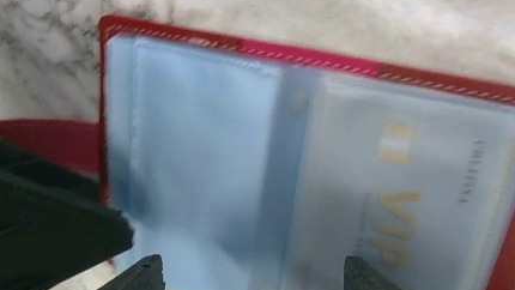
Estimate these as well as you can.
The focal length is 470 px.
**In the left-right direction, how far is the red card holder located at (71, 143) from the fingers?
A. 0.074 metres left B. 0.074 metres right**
A

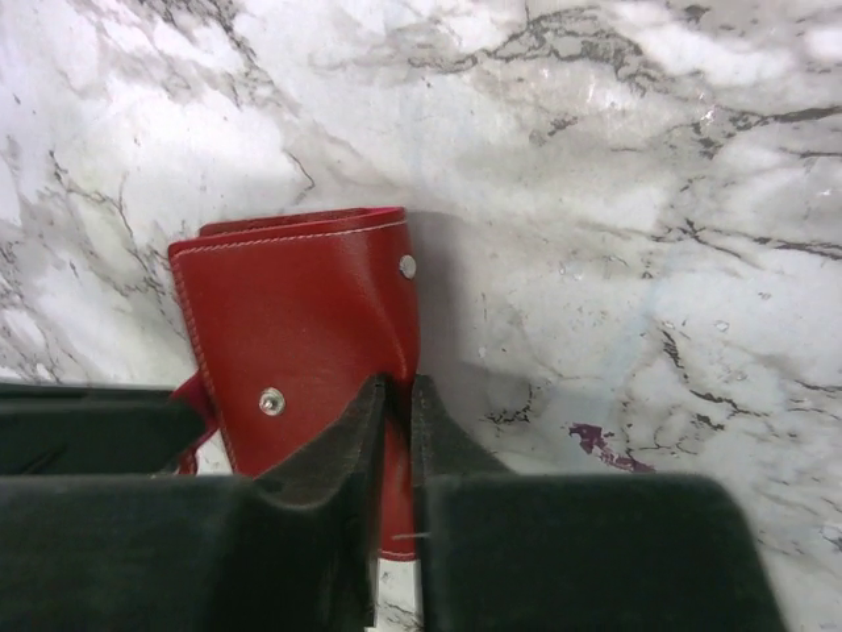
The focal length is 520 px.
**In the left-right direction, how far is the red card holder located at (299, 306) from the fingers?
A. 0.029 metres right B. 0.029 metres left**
B

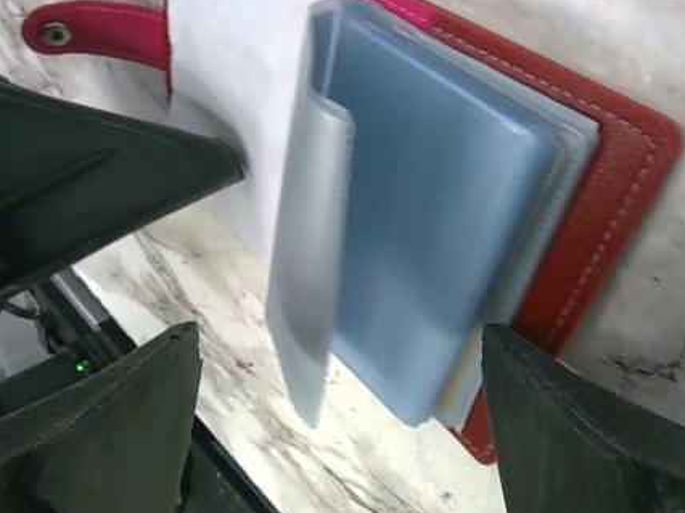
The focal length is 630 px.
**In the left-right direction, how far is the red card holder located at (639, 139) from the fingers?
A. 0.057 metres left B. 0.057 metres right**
B

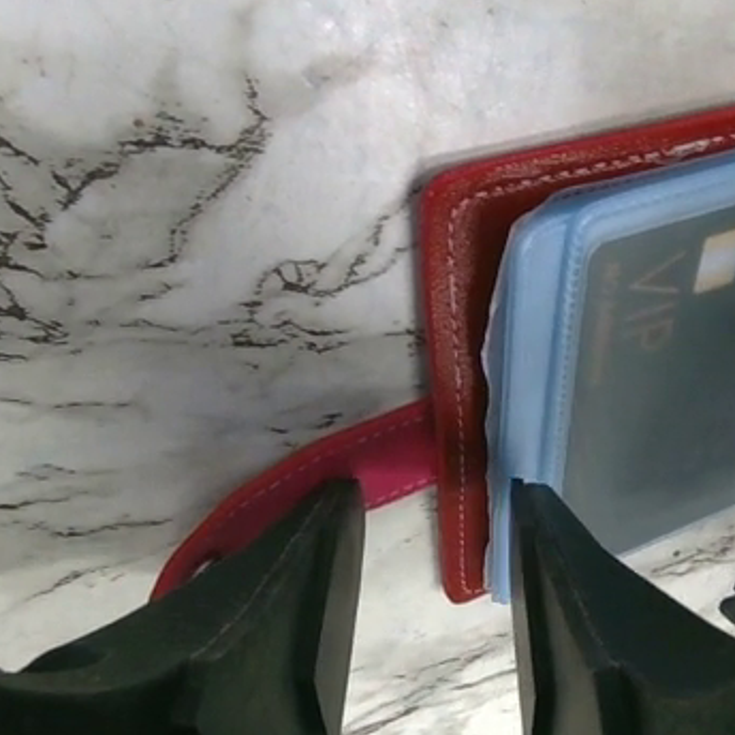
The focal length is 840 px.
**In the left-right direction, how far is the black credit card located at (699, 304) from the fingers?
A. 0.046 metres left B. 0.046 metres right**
B

